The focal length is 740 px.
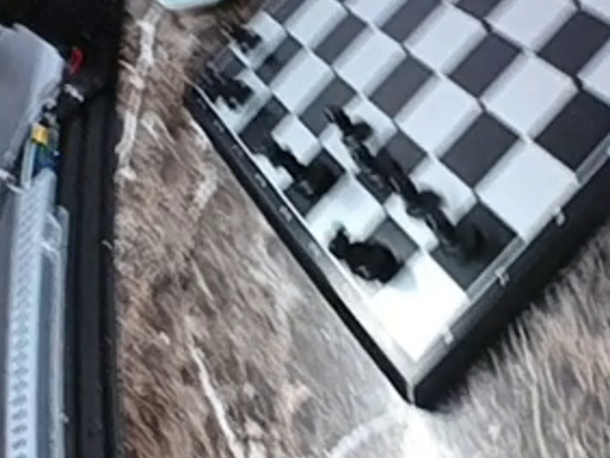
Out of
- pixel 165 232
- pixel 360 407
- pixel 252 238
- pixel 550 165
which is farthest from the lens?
pixel 165 232

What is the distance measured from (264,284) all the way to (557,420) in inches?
6.82

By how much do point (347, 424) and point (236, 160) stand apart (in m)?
0.165

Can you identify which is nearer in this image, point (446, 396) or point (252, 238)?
point (446, 396)

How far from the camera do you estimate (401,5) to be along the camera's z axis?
37.7cm

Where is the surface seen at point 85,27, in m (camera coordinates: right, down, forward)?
(-0.195, -0.174, 0.616)

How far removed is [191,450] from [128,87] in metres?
0.308

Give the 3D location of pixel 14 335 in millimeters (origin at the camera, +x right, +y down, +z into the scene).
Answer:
(-217, 78, 520)

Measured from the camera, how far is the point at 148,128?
20.34 inches

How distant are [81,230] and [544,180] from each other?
348 millimetres

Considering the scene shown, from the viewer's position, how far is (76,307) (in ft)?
1.580

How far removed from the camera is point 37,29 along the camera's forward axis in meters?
0.599

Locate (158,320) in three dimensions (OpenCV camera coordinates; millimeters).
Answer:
(-85, 52, 422)

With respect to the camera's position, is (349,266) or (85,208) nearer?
(349,266)

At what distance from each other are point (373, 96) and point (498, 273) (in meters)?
0.124

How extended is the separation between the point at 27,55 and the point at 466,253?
24.18 inches

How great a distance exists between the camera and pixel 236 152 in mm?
411

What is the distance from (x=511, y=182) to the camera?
0.952 ft

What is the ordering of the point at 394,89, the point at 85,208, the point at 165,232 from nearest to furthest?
the point at 394,89, the point at 165,232, the point at 85,208

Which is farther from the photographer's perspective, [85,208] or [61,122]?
[61,122]

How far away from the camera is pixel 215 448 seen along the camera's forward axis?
1.169ft

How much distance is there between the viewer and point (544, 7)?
31.6cm

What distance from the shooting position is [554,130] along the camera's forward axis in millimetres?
286
